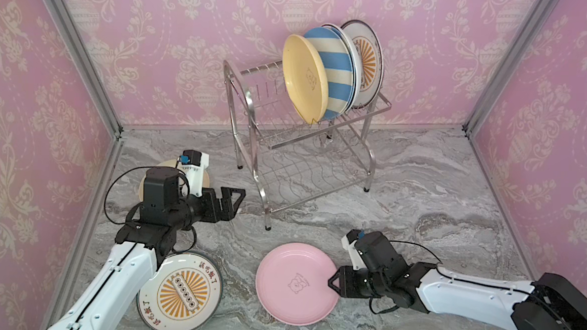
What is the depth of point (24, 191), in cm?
83.5
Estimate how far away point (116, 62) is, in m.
1.081
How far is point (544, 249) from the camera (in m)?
0.947
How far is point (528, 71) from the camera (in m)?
1.005
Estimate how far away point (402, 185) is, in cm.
108.9
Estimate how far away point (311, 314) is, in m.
0.843
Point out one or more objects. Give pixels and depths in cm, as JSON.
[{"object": "yellow plate", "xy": [305, 83], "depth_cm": 86.0}, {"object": "blue white striped plate", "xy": [341, 75], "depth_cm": 79.0}, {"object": "chrome two-tier dish rack", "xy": [292, 162], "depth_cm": 107.6}]
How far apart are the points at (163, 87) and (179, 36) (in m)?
0.195
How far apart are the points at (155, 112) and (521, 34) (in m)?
1.096
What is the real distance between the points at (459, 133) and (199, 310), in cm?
98.2
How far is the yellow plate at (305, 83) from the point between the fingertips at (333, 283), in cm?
47.8
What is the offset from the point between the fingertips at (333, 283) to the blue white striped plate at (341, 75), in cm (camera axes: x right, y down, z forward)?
0.1, -47.7, -9.9
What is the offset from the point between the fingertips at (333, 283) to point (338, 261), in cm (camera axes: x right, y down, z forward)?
2.1, -3.8, 5.3
